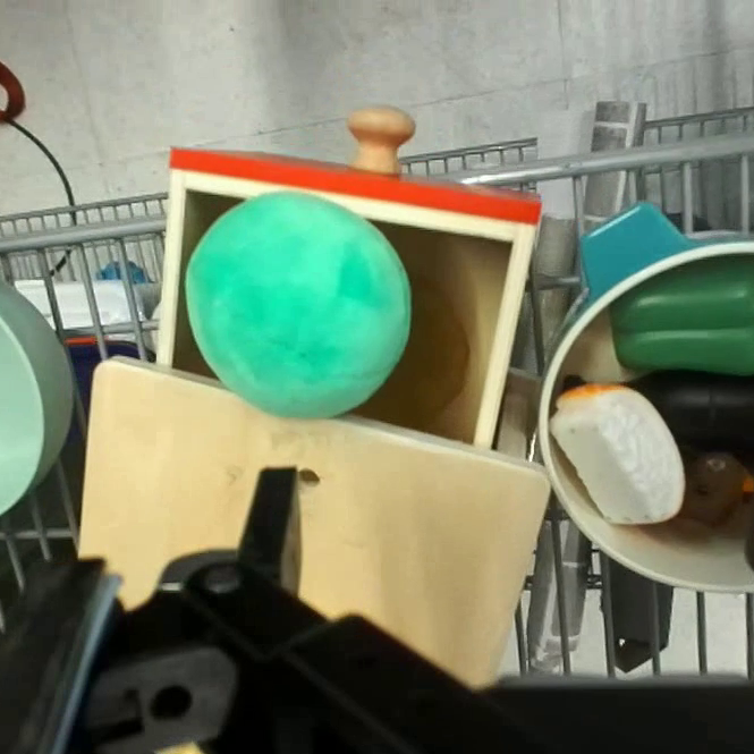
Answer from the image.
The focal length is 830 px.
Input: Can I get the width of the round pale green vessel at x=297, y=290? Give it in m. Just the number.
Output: 0.064
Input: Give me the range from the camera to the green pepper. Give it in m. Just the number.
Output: 0.293
